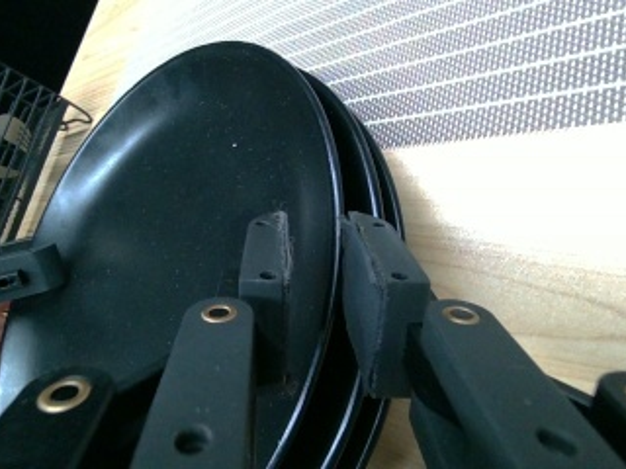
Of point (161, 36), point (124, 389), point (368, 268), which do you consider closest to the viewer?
point (124, 389)

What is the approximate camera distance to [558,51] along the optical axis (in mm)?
142

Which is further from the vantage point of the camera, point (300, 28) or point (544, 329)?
point (300, 28)

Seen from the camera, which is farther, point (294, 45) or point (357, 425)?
point (294, 45)

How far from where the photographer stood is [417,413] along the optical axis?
0.244 ft

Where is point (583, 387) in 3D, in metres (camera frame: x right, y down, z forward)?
(0.068, 0.039, 0.112)

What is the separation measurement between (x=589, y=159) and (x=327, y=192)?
0.248 ft

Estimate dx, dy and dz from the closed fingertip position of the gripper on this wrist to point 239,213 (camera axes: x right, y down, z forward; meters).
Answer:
(-0.032, -0.015, 0.069)

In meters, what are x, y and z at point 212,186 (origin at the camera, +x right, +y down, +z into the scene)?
(-0.048, -0.023, 0.198)

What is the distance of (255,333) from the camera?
6.8 centimetres

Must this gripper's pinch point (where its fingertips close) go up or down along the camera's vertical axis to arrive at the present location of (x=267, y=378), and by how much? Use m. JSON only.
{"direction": "down", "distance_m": 0.020}

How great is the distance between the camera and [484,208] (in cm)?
14.1

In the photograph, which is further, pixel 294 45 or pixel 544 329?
pixel 294 45

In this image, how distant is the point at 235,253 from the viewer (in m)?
0.177

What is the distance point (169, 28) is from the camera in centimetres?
35.4

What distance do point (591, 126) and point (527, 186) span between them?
0.93 inches

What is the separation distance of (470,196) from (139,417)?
4.75 inches

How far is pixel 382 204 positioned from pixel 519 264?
0.150 ft

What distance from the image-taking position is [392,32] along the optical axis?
0.622ft

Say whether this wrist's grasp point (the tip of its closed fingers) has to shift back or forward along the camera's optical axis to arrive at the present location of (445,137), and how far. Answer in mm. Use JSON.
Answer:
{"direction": "forward", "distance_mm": 44}

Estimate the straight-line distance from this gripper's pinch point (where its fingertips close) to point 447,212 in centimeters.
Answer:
5.9

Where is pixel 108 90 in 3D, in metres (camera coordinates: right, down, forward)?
(-0.198, -0.140, 0.397)

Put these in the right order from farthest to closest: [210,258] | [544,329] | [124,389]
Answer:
[210,258]
[544,329]
[124,389]

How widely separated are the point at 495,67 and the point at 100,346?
0.681 feet

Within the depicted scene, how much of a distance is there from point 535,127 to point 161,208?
0.554 ft

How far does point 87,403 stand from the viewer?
0.053 metres

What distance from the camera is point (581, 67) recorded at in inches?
5.37
